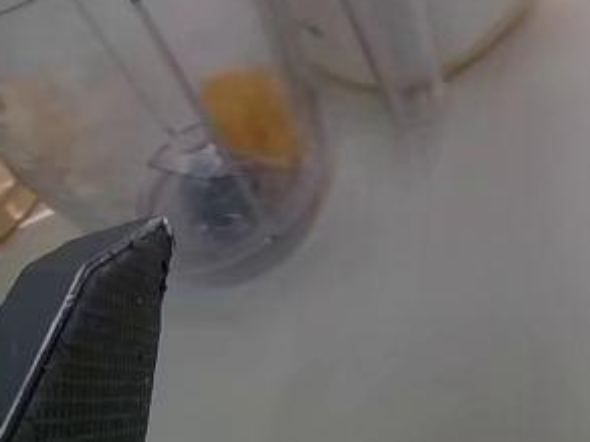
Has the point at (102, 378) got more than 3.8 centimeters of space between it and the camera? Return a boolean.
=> true
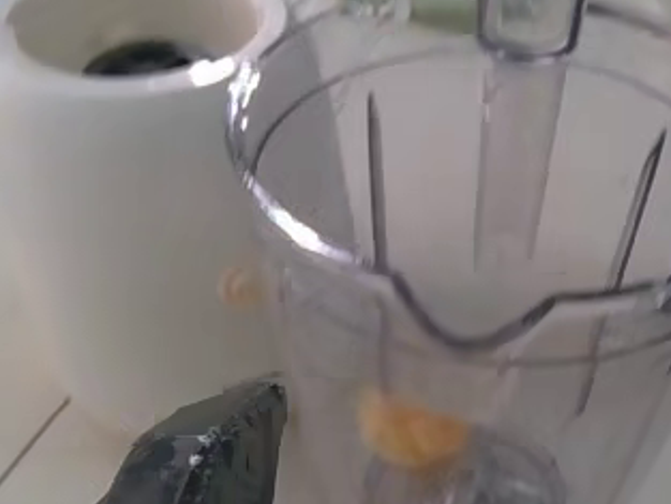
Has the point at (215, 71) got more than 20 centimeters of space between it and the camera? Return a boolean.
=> true
